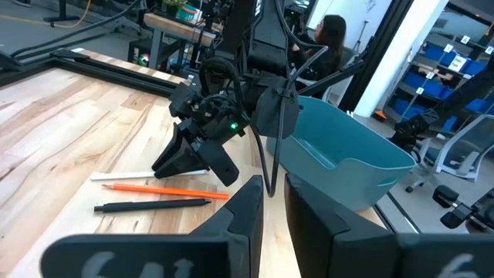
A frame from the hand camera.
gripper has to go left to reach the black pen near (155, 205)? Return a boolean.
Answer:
True
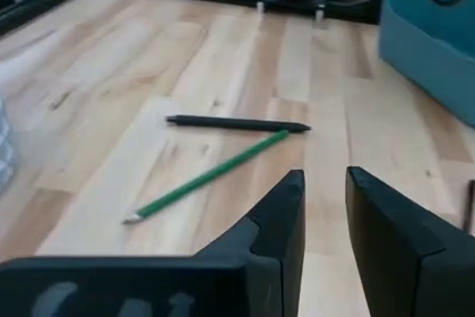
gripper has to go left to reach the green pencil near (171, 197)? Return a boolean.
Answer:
True
